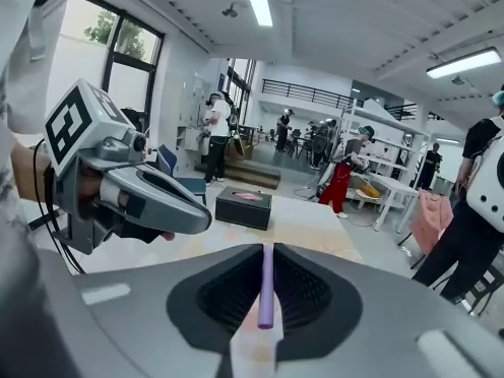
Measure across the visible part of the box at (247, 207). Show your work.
True span ≈ 19.6 cm
Endpoints: (217, 202), (269, 212)
Span in the image = √((269 - 217)² + (212 - 202)²) = 53 px
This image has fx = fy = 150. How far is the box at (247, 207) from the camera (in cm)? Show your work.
Depth = focal length · true span / span in the image = 150 · 19.6 / 53 = 55.5 cm
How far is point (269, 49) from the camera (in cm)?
287.2
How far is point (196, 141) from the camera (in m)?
2.77
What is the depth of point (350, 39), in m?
1.90
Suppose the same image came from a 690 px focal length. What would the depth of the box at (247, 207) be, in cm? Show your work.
Depth = focal length · true span / span in the image = 690 · 19.6 / 53 = 255.2 cm
